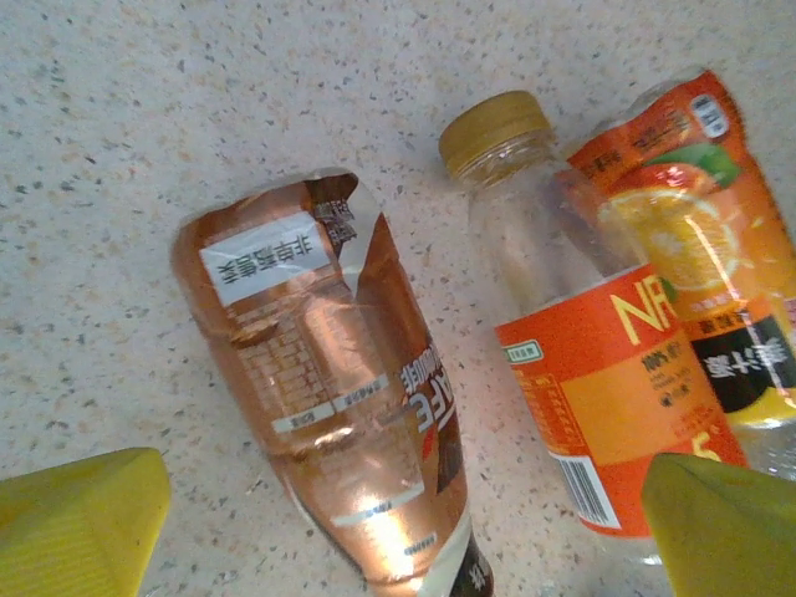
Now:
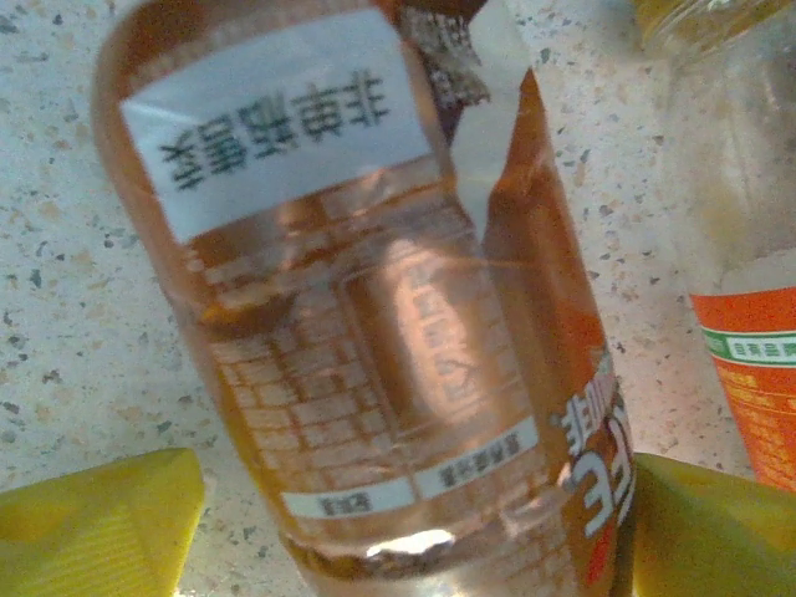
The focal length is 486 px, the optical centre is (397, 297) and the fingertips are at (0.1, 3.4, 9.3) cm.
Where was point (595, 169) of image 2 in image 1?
[435, 255]
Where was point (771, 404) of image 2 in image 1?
[530, 384]
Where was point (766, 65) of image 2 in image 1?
[531, 191]
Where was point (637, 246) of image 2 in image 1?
[466, 301]
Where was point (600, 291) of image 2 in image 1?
[445, 329]
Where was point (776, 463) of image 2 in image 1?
[540, 420]
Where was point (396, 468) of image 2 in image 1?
[325, 398]
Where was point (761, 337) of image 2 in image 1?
[519, 346]
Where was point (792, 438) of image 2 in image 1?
[542, 402]
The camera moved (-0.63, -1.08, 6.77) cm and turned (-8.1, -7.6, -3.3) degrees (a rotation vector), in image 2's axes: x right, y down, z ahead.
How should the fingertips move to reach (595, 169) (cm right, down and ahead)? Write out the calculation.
In image 1: (435, 255)
Lens distortion: small
Without the rotation = (435, 255) rotated by (8.1, 7.6, 3.3) degrees = (507, 187)
Parallax in x = 507 − 595 = -88 px
Pixels from centre = 507 − 397 = 110 px
Depth = (focal length × move right − pixels from centre × move ahead) / parallax = (486 × (-0.63) − 110 × 6.77) / (-88) = (-306.18 − 744.7) / (-88) = -1050.88 / (-88) = 11.9 cm
Right of the camera = (x − centre x) × depth / focal length = (595 − 397) × 11.9 / 486 = 4.8 cm
Down from the camera = (y − centre y) × depth / focal length = (169 − 297) × 11.9 / 486 = -3.1 cm
From the fingertips = (right, down, depth) − fingertips = (4.8, -3.1, 11.9) − (0.1, 3.4, 9.3) = (4.7, -6.5, 2.6) cm
Would closing now pinch that exact spot? no
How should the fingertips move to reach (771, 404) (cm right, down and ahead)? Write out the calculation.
In image 1: (530, 384)
Lens distortion: small
Without the rotation = (530, 384) rotated by (8.1, 7.6, 3.3) degrees = (596, 326)
Parallax in x = 596 − 771 = -175 px
Pixels from centre = 596 − 397 = 199 px
Depth = (focal length × move right − pixels from centre × move ahead) / parallax = (486 × (-0.63) − 199 × 6.77) / (-175) = (-306.18 − 1347.23) / (-175) = -1653.41 / (-175) = 9.4 cm
Right of the camera = (x − centre x) × depth / focal length = (771 − 397) × 9.4 / 486 = 7.2 cm
Down from the camera = (y − centre y) × depth / focal length = (404 − 297) × 9.4 / 486 = 2.1 cm
From the fingertips = (right, down, depth) − fingertips = (7.2, 2.1, 9.4) − (0.1, 3.4, 9.3) = (7.1, -1.3, 0.1) cm
Would closing now pinch that exact spot? no
